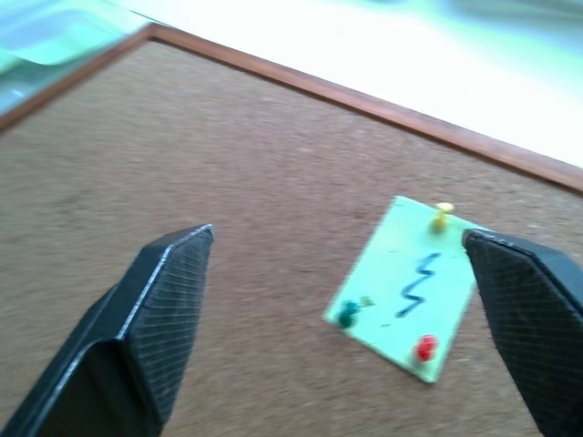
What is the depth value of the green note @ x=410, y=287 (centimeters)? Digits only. 16.3
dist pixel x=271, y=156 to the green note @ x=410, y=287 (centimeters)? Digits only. 11.0
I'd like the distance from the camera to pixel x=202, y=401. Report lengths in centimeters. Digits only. 14.2
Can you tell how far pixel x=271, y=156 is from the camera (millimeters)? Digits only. 218
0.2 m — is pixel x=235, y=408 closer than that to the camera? yes
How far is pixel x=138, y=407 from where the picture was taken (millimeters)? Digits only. 65
